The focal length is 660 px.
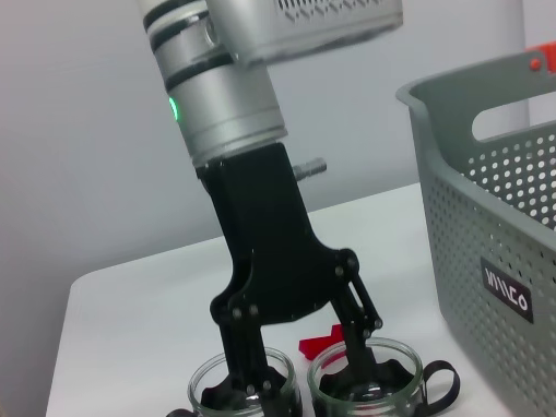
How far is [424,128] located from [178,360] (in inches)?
11.41

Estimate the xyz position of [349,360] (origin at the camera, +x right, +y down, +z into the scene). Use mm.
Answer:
(48, 103, 445)

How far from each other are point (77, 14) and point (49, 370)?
446 millimetres

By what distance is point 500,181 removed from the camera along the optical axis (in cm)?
55.1

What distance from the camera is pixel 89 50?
0.736m

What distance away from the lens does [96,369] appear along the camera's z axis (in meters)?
0.584

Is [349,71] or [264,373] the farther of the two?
[349,71]

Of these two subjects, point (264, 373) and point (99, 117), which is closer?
point (264, 373)

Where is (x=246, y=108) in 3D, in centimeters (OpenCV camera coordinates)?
(-1.7, -5.3, 35.4)

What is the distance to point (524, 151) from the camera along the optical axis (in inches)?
21.34

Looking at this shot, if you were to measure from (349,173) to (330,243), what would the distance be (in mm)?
167

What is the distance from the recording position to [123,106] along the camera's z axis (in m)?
0.763

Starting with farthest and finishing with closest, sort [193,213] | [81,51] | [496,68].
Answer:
[193,213], [81,51], [496,68]

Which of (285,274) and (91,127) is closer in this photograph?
(285,274)

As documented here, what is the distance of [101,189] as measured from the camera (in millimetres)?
790

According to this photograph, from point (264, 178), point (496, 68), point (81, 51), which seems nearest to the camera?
point (264, 178)

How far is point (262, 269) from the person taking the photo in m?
0.360

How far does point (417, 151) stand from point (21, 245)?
0.527 meters

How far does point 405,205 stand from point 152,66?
331 millimetres

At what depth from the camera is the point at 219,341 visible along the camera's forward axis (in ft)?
1.918

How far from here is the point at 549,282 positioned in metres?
0.330

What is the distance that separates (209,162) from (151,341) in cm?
30.3

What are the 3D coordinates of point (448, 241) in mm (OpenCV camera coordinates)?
(117, 23, 457)
